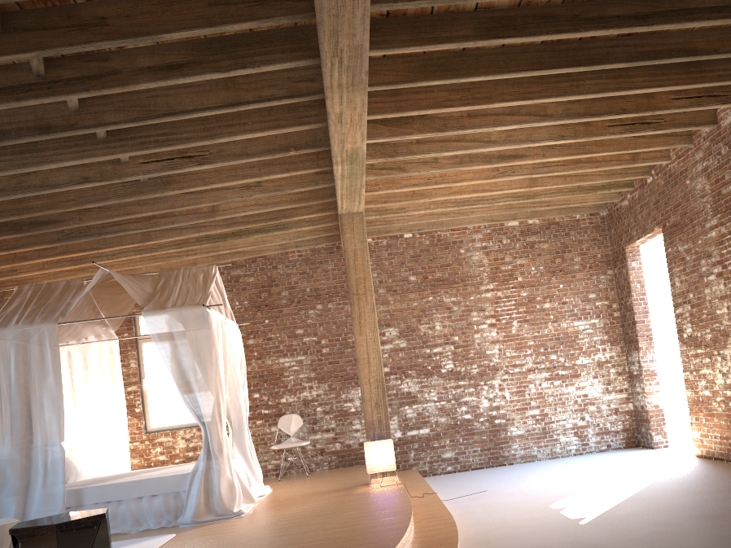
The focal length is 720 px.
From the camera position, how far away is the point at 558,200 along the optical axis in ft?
34.6

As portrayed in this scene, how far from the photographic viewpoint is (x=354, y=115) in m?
5.62

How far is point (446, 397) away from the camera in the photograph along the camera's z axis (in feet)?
34.9

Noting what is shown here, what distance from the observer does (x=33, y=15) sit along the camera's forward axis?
461 cm

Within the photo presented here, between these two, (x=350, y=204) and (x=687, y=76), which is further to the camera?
(x=350, y=204)

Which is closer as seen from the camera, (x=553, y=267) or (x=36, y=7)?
(x=36, y=7)

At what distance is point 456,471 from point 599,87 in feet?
20.2

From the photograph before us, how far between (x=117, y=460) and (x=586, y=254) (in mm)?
7305

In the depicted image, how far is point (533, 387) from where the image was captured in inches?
421

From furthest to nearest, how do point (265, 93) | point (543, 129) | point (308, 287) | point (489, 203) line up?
point (308, 287)
point (489, 203)
point (543, 129)
point (265, 93)

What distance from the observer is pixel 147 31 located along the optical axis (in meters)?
4.61

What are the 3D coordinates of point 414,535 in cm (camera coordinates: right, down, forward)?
(40, 210, 559)

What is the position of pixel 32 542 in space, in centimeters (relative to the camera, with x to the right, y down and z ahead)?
(-197, 160, 428)

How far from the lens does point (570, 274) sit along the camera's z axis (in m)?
11.0

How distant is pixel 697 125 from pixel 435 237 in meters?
4.34

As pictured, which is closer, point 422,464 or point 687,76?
point 687,76

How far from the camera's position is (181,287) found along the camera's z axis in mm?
7892

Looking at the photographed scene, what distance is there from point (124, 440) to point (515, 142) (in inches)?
228

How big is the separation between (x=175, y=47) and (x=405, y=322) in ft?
20.9

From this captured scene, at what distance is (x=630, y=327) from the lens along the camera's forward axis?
10.5 m

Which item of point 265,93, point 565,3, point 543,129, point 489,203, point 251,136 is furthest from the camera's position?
point 489,203

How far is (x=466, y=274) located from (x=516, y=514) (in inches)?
195

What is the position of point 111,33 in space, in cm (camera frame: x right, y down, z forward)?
(-152, -142, 460)
